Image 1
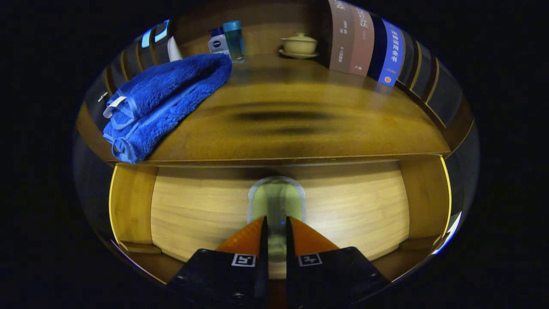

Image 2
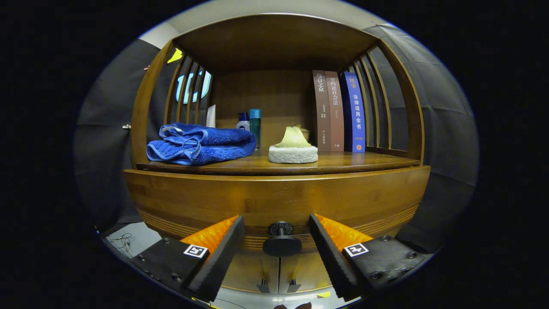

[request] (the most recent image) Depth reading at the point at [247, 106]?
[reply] 47.8 cm.
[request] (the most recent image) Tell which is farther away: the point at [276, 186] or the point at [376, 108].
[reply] The point at [376, 108].
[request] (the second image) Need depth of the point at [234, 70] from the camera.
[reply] 43.3 cm.
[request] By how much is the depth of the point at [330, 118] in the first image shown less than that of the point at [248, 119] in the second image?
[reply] 32.8 cm.
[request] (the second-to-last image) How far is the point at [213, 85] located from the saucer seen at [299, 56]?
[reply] 18.9 cm.
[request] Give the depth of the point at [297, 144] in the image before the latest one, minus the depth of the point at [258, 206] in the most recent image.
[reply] -3.9 cm.
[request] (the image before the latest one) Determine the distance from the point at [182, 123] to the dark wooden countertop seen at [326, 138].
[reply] 13.9 cm.
